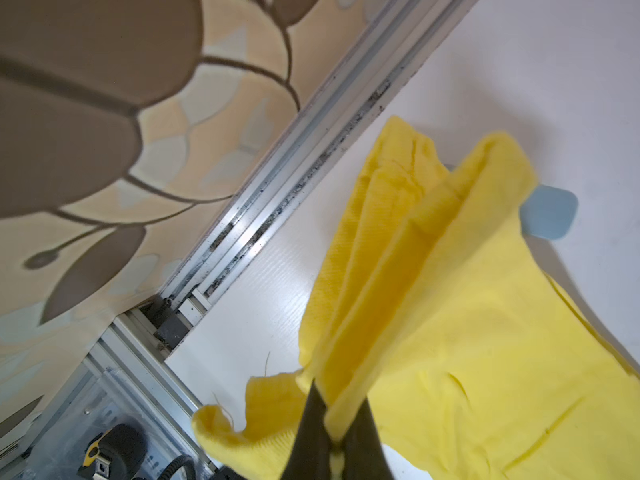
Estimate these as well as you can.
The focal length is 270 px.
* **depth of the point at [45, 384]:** 34 cm.
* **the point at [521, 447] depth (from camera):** 25 cm.
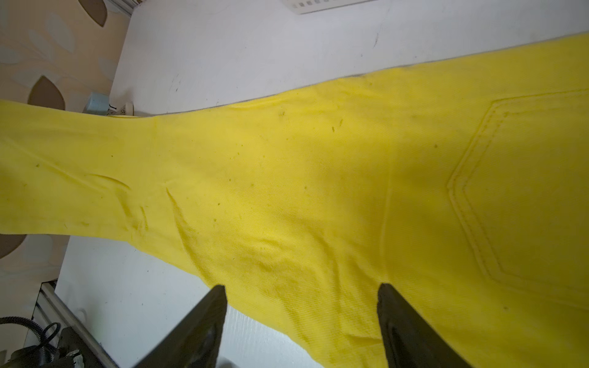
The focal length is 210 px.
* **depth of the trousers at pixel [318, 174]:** 20 cm.
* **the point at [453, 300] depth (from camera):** 14 cm.
